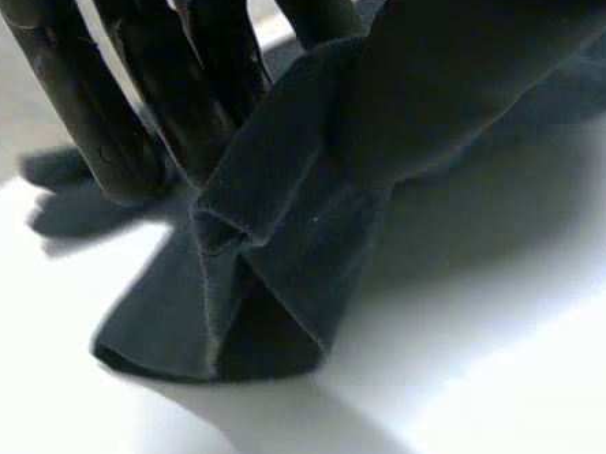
The estimated depth of the spot at pixel 49,426 from the camera is 27.9 cm.
In terms of distance to the camera, between the spot at pixel 85,218 and the spot at pixel 8,113 the larger belongs to the spot at pixel 8,113.
The estimated distance from the spot at pixel 89,329 to the spot at pixel 40,383 is 4.1 cm.
The camera depth at the spot at pixel 79,375 is 30.2 cm.
Looking at the spot at pixel 71,405 and the spot at pixel 89,329, the camera sits closer to the spot at pixel 71,405.
The depth of the spot at pixel 40,383 is 30.6 cm.
